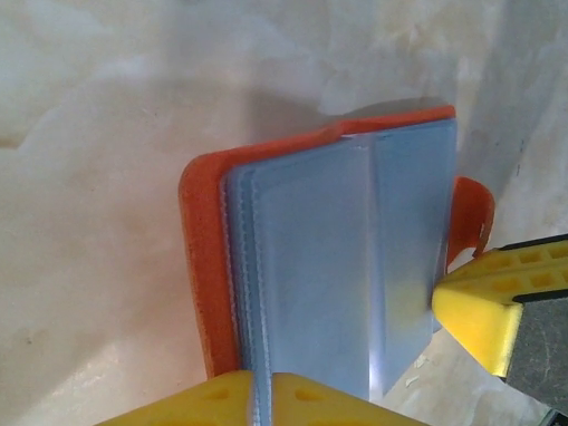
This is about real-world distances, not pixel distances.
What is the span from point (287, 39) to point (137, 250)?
0.072 meters

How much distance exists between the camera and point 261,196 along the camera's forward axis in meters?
0.094

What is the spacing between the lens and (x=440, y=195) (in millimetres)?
181

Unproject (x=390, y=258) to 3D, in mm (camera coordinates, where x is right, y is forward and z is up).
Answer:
(36, 150, -15)

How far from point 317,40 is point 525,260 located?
0.424 feet

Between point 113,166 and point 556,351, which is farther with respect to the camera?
point 556,351

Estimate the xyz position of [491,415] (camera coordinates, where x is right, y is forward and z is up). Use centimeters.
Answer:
(13.1, 27.6, -12.8)

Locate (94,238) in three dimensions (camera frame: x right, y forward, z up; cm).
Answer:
(-4.3, 9.6, -0.6)

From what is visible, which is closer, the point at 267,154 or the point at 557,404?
the point at 267,154

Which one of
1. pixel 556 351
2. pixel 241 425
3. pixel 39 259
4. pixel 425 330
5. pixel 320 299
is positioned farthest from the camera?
pixel 425 330

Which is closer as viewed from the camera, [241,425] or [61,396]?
[241,425]

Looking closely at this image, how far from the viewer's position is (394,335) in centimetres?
16.2

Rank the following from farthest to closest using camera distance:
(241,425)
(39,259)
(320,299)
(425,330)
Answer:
(425,330), (320,299), (39,259), (241,425)

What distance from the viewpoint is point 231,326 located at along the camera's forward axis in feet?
0.307

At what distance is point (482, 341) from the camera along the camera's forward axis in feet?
0.564

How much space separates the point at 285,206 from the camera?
101 mm

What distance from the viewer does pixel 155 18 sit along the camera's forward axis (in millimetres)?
100

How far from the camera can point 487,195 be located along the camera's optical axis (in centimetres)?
19.7

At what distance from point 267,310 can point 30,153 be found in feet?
0.195

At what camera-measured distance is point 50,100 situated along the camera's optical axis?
8.7 cm

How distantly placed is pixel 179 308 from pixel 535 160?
236mm

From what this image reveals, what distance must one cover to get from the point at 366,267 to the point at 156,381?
0.229 feet

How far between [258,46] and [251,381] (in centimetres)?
8.6
